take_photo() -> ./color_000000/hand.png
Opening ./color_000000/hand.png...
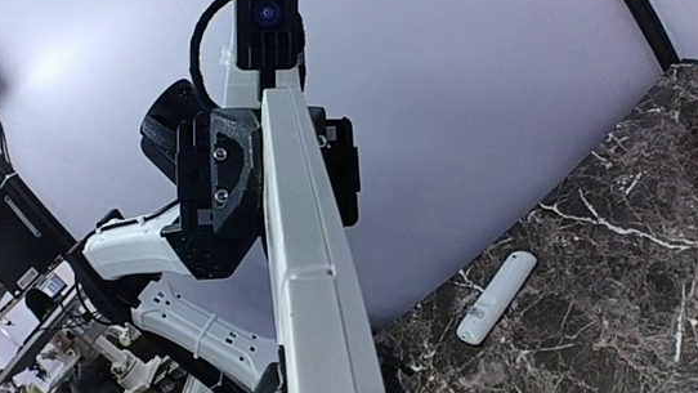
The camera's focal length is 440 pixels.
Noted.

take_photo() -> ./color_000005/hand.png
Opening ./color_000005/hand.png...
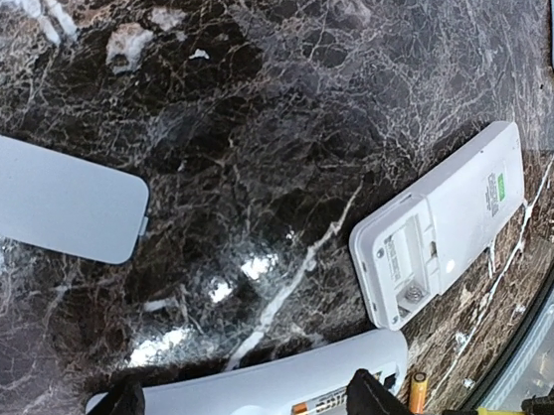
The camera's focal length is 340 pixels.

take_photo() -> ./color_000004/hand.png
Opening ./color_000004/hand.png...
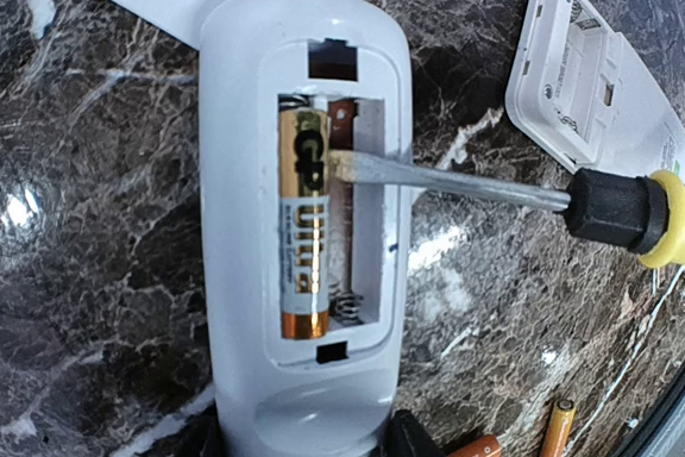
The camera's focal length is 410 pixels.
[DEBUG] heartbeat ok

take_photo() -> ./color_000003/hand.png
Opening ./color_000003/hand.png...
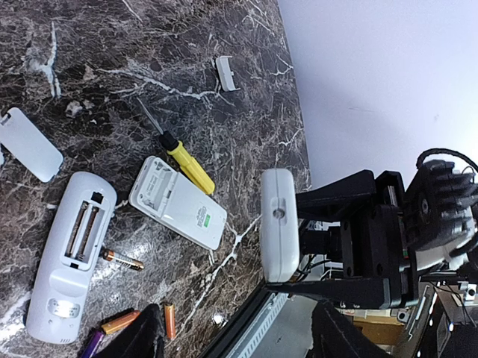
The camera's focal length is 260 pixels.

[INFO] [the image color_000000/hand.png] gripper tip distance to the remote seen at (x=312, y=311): 2.5 cm
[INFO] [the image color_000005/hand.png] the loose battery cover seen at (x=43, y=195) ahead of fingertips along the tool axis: 1.5 cm
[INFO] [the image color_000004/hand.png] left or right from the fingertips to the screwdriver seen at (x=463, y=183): right
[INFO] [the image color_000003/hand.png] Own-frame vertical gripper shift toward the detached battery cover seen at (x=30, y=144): up
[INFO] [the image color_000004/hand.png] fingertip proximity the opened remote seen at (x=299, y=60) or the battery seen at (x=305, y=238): the battery
